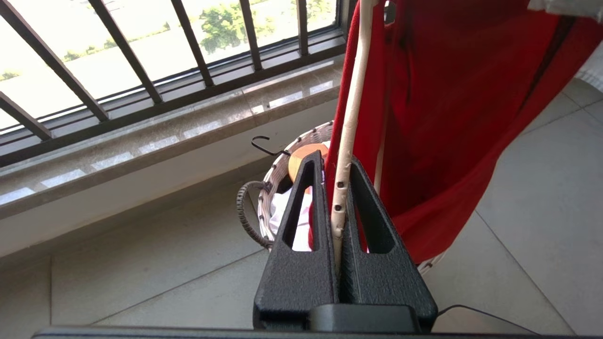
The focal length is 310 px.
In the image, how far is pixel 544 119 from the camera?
1.143m

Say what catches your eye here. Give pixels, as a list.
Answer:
- garment [452,104]
- hanger [346,141]

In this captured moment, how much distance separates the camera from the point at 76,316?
82.2cm
